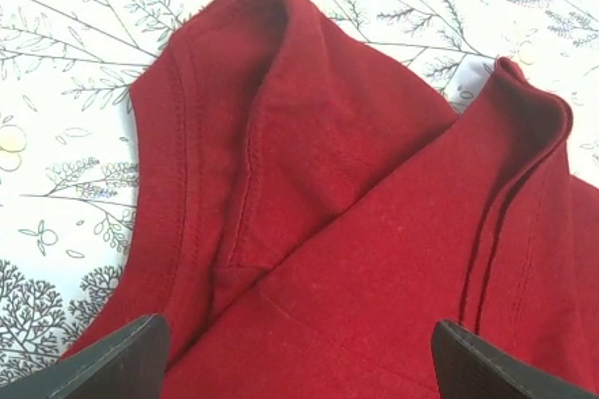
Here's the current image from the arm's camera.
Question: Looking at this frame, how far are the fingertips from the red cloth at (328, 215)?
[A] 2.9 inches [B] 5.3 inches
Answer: A

